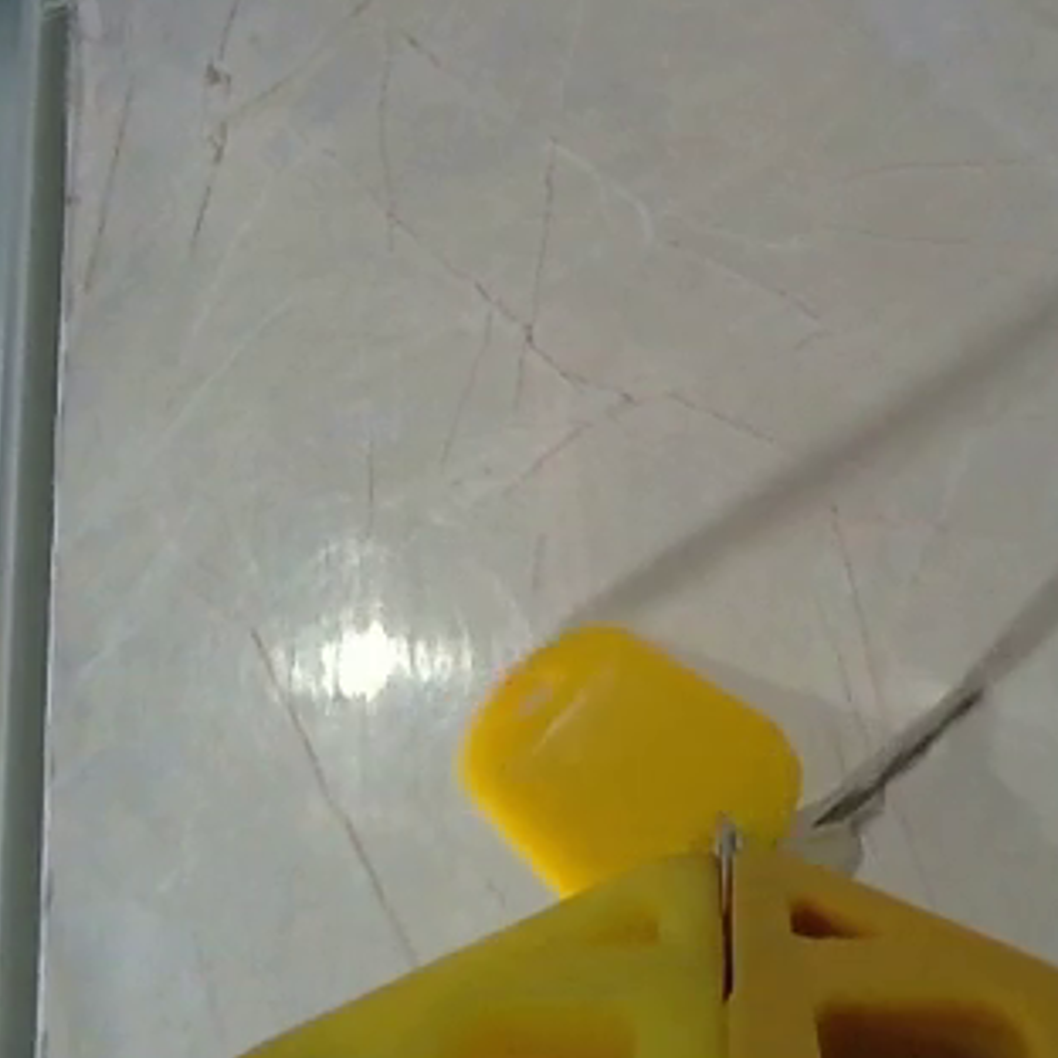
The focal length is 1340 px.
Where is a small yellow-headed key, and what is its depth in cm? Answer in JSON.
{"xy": [618, 754], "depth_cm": 13.3}
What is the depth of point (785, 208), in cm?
14.7
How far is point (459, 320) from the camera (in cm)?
15.5
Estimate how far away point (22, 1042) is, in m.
0.15
